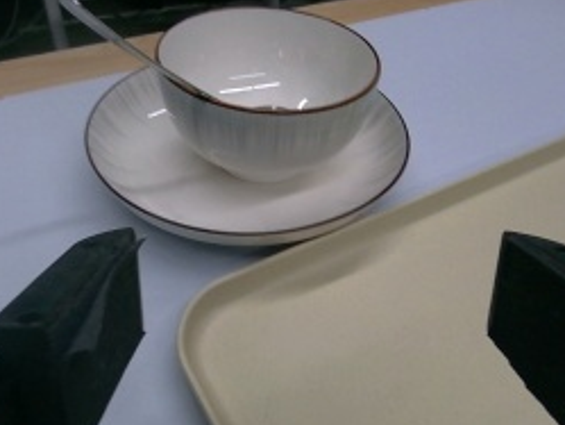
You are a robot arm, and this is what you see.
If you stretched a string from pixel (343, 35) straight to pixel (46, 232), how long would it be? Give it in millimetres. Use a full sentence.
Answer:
The vector from pixel (343, 35) to pixel (46, 232) has a length of 197 millimetres.
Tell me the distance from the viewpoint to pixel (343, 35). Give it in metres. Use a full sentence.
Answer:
Pixel (343, 35) is at a depth of 0.29 metres.
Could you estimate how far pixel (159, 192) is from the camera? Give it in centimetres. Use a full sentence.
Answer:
Pixel (159, 192) appears at a camera distance of 27 centimetres.
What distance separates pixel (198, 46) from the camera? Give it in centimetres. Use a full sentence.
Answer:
The distance between the lens and pixel (198, 46) is 28 centimetres.
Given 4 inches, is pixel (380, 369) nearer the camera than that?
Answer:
no
